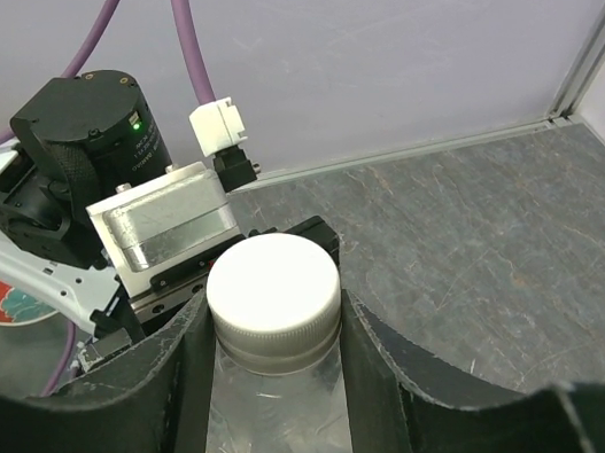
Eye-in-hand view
Depth check: is the spot at pixel (452,315) in front of the spot at pixel (339,110) from the camera's point of view? Reply YES or NO.
YES
How far is the spot at pixel (79,317) from the spot at pixel (410,423) (centimeters)? Digits only.
43.6
Report the depth value at the spot at pixel (79,317). (in centimeters) Digits only.
42.9
Would the spot at pixel (410,423) be more than 16 cm from the camera in this shot? Reply YES or NO.
NO
how far is it the spot at pixel (452,315) to the spot at pixel (215,311)
(in centimeters) Digits only.
52.2
